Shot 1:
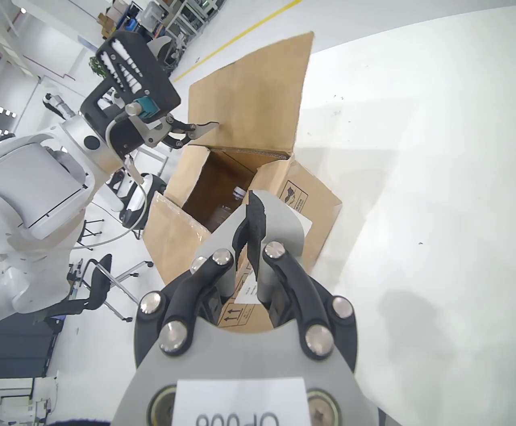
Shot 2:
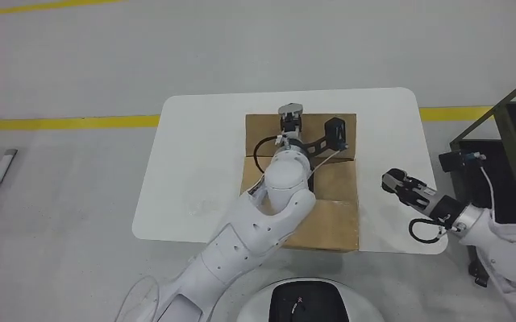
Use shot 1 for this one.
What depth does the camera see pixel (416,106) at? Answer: I'd estimate 275 millimetres.
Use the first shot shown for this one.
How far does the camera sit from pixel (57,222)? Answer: Maybe 206 millimetres.
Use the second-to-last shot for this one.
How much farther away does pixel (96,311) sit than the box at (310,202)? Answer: The gap is 2414 millimetres.
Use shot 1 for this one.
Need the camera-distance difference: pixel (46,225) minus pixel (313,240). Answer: That's about -92 millimetres.
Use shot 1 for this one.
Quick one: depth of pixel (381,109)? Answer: Its depth is about 316 millimetres.
